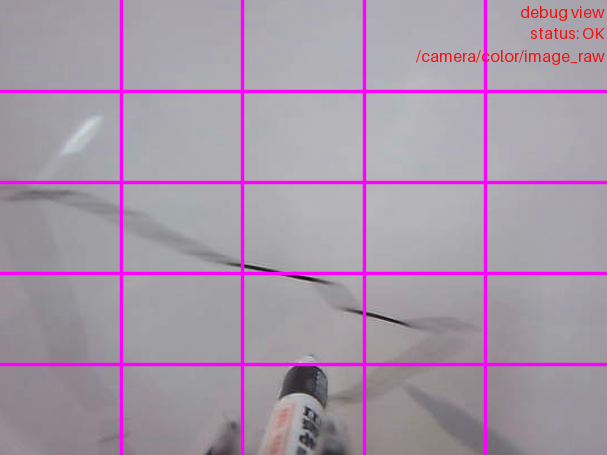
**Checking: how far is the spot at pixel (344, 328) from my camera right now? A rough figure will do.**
26 centimeters

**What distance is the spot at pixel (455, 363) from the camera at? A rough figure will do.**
25 centimeters

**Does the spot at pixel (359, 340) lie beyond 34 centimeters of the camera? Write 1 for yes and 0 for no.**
0

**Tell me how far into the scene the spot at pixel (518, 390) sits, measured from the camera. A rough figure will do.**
24 centimeters

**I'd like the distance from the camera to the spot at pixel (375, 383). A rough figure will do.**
27 centimeters

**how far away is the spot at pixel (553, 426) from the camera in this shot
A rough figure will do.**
24 centimeters

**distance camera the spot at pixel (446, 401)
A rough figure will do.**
26 centimeters

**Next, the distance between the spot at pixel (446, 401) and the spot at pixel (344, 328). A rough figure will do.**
6 centimeters

